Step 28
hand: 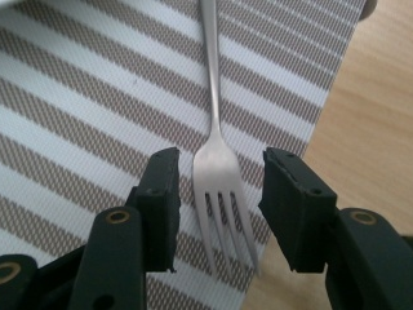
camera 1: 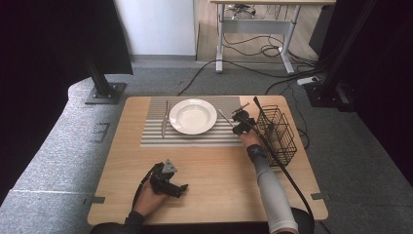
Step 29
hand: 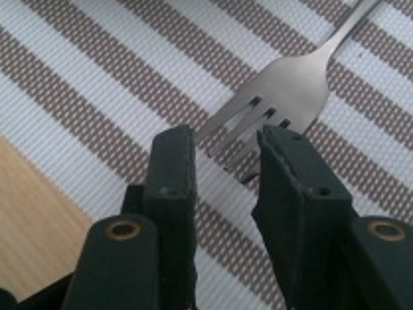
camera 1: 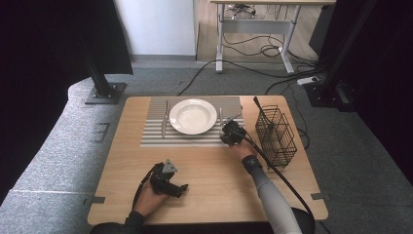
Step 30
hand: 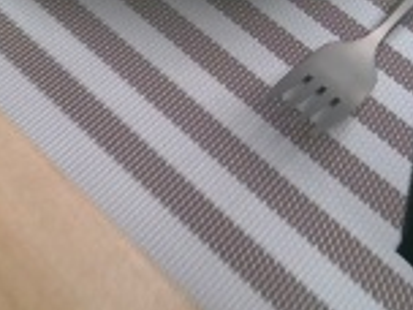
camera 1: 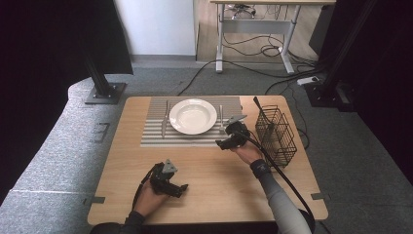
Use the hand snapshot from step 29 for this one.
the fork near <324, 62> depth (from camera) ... 14.4 cm
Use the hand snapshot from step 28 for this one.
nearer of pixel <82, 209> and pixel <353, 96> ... Pixel <82, 209>
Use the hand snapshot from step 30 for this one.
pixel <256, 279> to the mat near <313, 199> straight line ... 3.2 cm
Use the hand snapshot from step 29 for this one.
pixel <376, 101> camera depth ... 14.7 cm
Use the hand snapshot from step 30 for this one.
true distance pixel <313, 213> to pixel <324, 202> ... 0.5 cm
